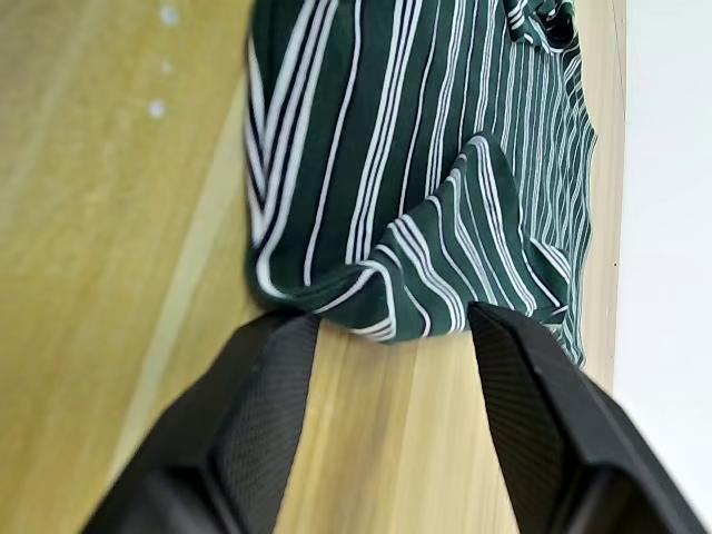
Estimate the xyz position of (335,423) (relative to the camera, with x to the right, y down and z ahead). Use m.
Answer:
(-0.009, 0.052, 0.127)

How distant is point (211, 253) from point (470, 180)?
5.48 inches

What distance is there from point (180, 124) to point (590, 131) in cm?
47.1

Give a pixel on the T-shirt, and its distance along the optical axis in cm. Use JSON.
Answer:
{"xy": [377, 199], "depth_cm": 12.3}

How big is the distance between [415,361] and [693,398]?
0.71m

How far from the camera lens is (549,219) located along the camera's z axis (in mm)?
299

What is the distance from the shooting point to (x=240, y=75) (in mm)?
95

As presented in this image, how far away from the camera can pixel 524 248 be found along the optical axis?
9.52 inches

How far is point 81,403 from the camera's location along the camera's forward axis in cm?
7.5

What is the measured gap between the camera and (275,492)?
0.07 meters

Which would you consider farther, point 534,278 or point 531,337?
point 534,278

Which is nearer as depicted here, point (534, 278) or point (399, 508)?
point (399, 508)

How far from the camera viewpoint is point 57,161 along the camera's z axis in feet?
0.23

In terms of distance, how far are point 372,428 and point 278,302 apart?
0.261 ft

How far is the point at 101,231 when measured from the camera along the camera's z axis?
3.02 inches

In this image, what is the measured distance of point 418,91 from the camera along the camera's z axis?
14.5 centimetres

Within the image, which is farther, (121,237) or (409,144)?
(409,144)

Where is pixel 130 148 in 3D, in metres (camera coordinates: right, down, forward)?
(-0.055, -0.033, 0.081)
